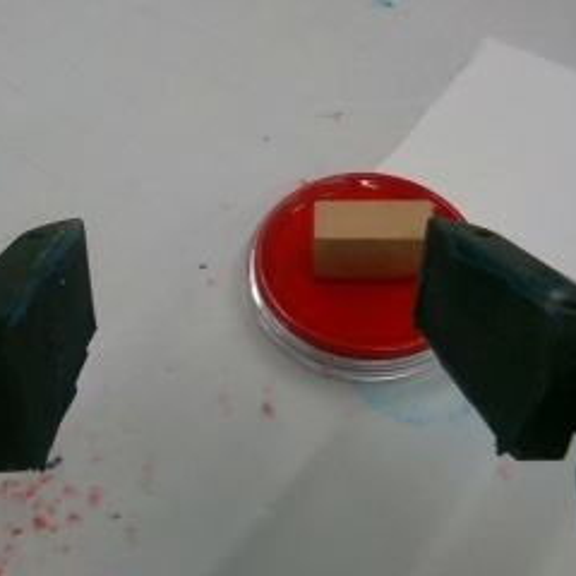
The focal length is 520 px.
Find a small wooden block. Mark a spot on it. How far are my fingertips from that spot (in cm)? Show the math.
Where the fingertips would meet: pixel (251, 265), depth ≈ 10.8 cm
Small wooden block: pixel (368, 236), depth ≈ 15.8 cm
Ahead = object depth - fingertip depth = 15.8 - 10.8 = 5.0 cm
Right of the fingertips ≈ 3.8 cm
Down from the fingertips ≈ -1.1 cm
Distance = √(ahead² + right² + down²) = √(5.0² + 3.8² + (-1.1)²) = 6.4 cm
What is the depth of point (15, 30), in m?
0.310
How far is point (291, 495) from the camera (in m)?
0.153
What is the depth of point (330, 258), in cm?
16.7
